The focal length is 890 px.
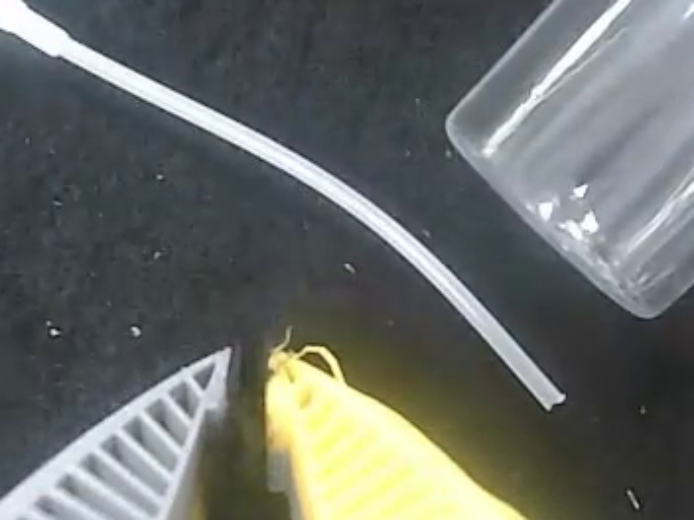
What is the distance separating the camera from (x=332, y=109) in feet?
0.530

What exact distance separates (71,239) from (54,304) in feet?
0.039

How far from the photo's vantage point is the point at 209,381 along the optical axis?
0.434 feet

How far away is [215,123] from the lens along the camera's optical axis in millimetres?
161

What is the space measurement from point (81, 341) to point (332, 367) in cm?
4.3

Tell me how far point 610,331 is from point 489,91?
0.156ft

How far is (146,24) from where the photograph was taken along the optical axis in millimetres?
161

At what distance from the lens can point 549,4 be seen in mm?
167

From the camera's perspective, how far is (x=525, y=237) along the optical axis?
0.158 meters

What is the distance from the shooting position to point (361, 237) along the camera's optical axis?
0.158m

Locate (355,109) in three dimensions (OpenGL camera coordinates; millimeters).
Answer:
(2, 27, -162)

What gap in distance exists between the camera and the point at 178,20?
0.164 metres

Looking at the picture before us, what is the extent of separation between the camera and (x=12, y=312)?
15.4 centimetres

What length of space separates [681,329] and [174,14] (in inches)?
4.18

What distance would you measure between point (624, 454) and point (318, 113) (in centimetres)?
7.8

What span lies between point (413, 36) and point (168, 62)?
0.045 metres

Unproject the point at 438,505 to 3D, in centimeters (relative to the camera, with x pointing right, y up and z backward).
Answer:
(1.0, -2.7, -10.0)

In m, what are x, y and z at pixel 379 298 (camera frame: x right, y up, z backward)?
(0.006, -0.007, -0.153)
